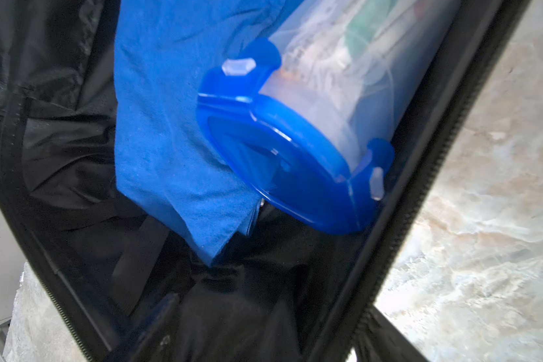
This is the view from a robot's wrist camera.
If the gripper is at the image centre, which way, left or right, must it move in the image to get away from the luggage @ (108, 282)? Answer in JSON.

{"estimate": "right"}

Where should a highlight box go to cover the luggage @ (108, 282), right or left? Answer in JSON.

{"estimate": "left"}

